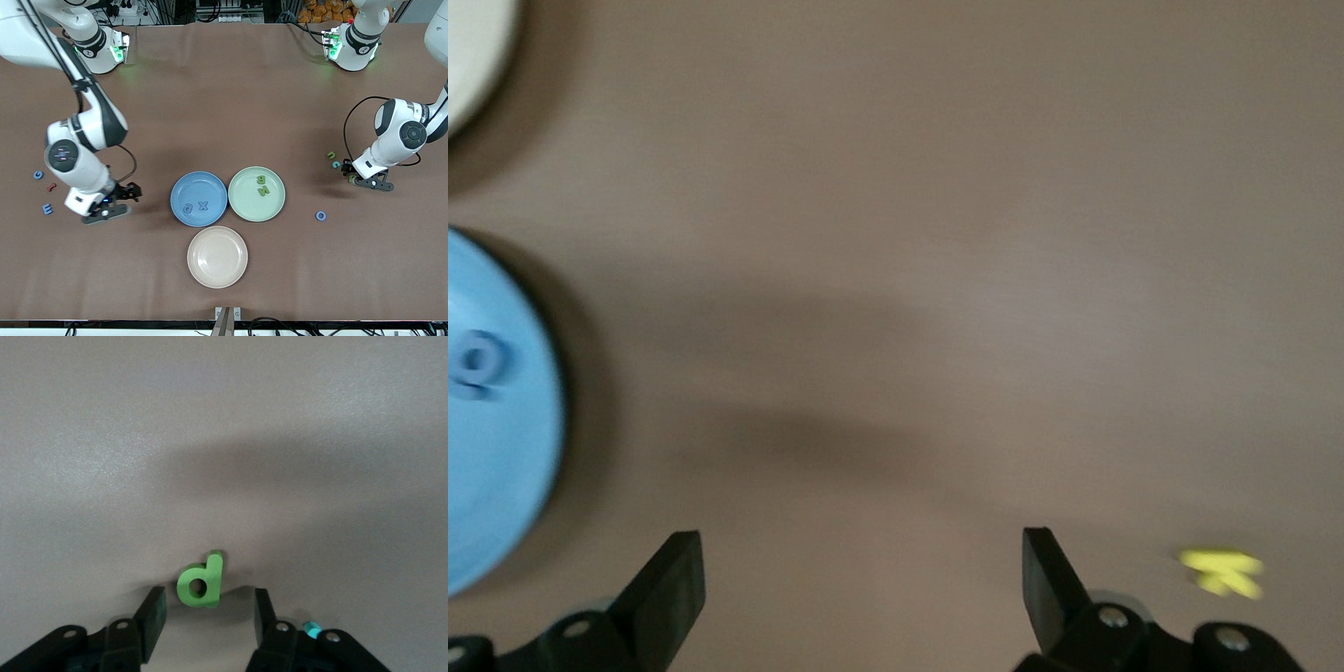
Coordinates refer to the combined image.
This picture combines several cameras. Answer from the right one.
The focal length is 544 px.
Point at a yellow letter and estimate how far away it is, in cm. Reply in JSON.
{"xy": [1223, 570], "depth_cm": 27.1}
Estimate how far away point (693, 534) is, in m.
0.145
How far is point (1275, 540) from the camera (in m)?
0.275
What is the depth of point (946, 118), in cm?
26.4
